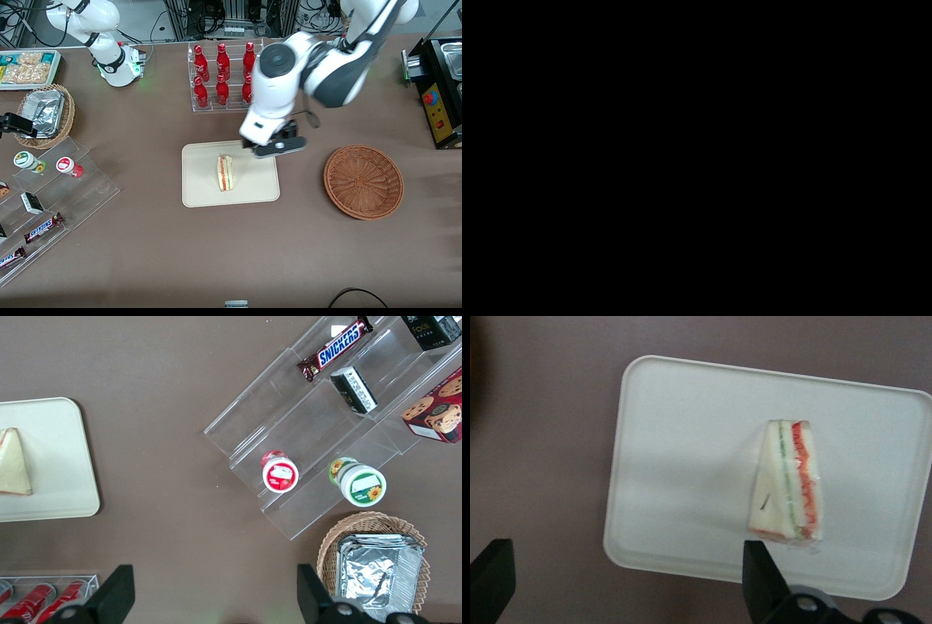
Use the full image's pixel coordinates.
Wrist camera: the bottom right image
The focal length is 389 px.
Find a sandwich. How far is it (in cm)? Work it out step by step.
Position in the image: (788, 484)
Opposite edges: (784, 541), (790, 421)
Size in pixels = sqrt((790 - 784)^2 + (541 - 421)^2) = 120 px
True size: about 13.8 cm
Depth = focal length * true size / size in pixels = 389 * 13.8 / 120 = 44.7 cm
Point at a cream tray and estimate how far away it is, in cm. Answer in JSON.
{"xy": [668, 476], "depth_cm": 47.9}
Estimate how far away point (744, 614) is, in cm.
49.8
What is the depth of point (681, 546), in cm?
48.9
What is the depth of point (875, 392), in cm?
46.0
